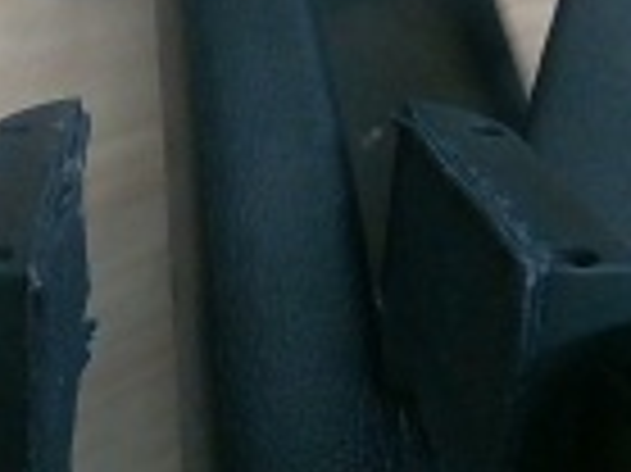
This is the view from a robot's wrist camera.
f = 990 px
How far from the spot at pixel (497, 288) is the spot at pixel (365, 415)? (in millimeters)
The actual distance between the spot at pixel (365, 415) and the spot at pixel (497, 288) is close to 21 mm.
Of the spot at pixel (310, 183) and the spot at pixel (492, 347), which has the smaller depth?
For the spot at pixel (310, 183) versus the spot at pixel (492, 347), closer to the camera is the spot at pixel (492, 347).
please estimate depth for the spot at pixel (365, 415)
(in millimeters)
The z-distance from the camera to the spot at pixel (365, 415) is 97 mm.
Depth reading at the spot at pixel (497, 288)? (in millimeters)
Relative to the camera, the spot at pixel (497, 288) sits at a depth of 84 mm.
